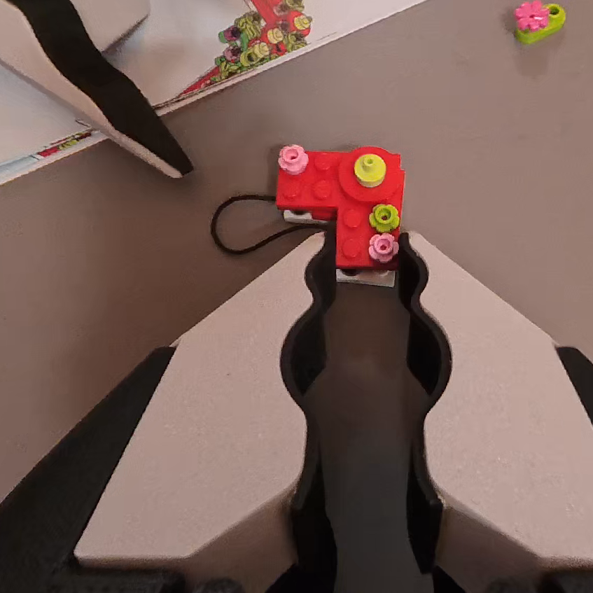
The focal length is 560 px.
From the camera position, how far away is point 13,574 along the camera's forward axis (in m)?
0.068

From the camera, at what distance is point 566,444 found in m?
0.074

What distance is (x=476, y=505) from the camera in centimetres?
6.8

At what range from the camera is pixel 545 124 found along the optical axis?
155mm

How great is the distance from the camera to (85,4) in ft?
0.539

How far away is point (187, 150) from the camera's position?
6.79 inches

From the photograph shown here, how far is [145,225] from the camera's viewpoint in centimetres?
16.9
